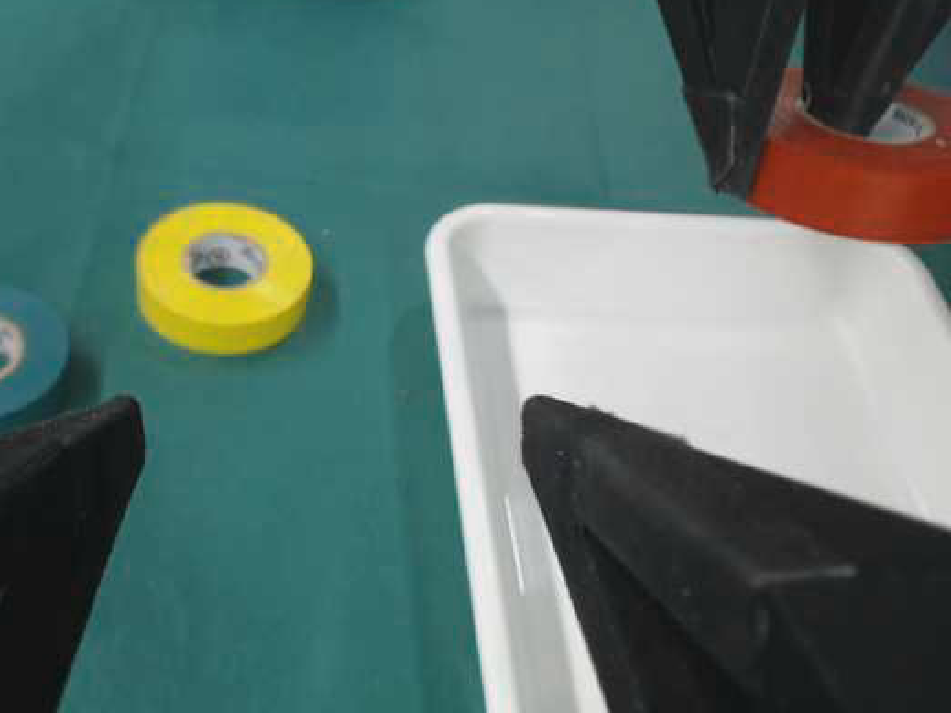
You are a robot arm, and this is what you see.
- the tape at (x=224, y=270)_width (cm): 7
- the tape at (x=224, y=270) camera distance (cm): 51
